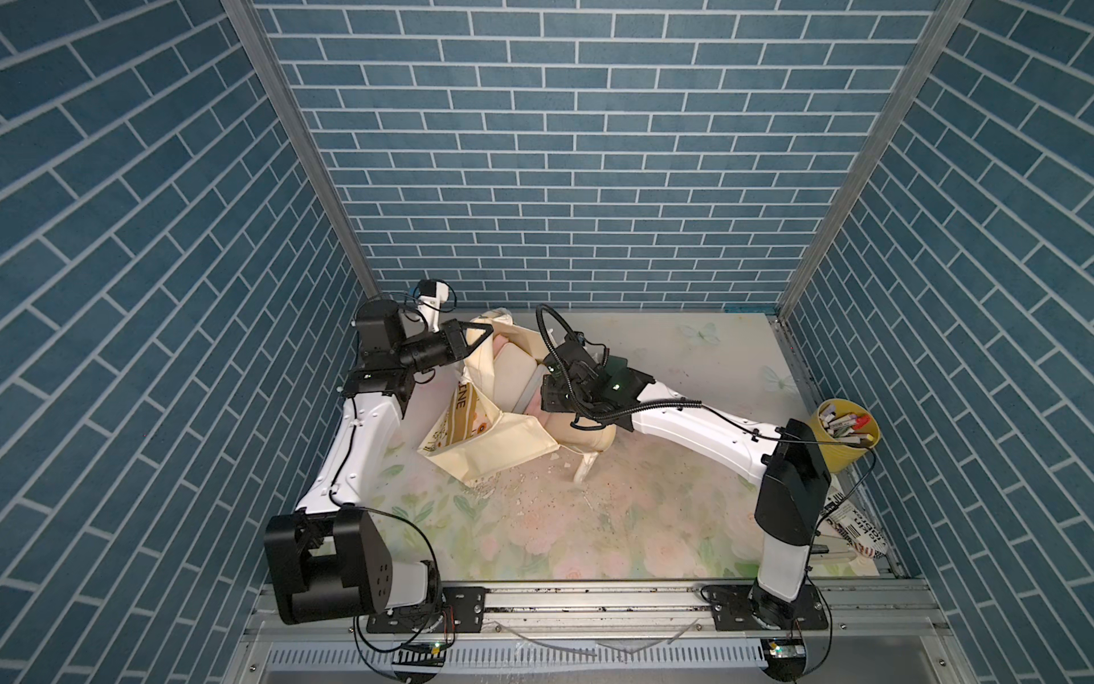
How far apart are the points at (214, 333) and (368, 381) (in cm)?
30.5
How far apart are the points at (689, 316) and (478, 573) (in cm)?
85.7
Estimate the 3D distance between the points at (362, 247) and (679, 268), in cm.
84.6
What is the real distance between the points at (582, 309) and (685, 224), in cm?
38.7
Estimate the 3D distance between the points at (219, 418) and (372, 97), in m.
0.650
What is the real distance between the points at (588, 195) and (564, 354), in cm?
52.2
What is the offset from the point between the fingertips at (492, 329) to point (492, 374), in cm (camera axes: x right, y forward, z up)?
0.0, -0.1, -8.2
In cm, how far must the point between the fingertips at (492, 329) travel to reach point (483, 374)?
8.3
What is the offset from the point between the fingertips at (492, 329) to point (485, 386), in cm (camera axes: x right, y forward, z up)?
-0.9, -1.8, -10.2
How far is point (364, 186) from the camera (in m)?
0.969
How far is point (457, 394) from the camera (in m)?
0.843
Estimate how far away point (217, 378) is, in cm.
67.2
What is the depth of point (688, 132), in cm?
87.7
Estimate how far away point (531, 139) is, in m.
0.888
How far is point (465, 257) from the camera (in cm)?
113.1
